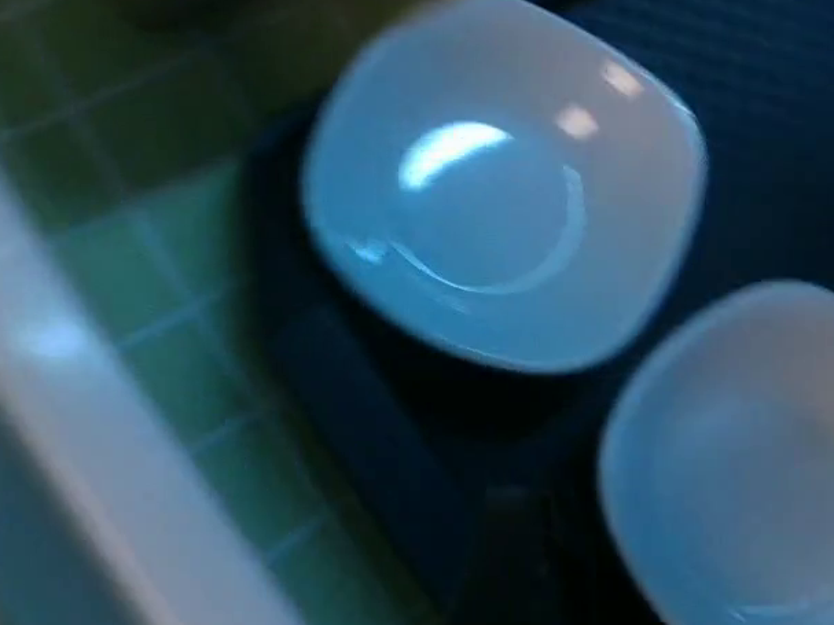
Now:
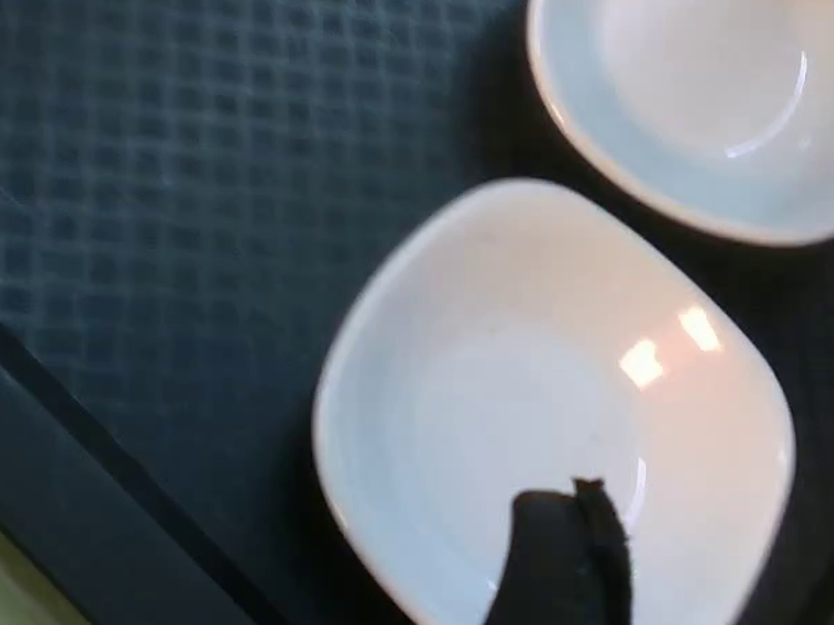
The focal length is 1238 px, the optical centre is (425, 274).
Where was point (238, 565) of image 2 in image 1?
hidden
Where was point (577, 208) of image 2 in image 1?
out of view
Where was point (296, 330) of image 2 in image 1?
[599, 377]
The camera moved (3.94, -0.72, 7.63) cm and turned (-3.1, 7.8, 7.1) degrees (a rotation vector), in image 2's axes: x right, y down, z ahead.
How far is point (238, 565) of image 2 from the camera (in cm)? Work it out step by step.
In image 1: hidden, so can't triangulate
Depth ≈ 31.5 cm
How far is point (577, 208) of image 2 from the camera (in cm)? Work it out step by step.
In image 1: out of view, so can't triangulate
Depth ≈ 34.8 cm
